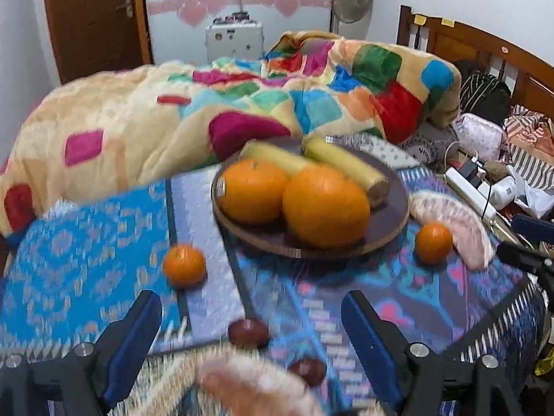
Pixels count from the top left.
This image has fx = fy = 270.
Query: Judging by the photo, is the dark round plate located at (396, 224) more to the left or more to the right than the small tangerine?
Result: right
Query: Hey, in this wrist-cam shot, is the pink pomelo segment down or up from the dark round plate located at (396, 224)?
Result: down
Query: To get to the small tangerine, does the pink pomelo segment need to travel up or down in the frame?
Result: up
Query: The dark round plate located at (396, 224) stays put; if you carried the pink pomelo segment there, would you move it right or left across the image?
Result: right
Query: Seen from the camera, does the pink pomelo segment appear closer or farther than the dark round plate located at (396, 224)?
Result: closer
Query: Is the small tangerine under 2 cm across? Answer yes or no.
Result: no
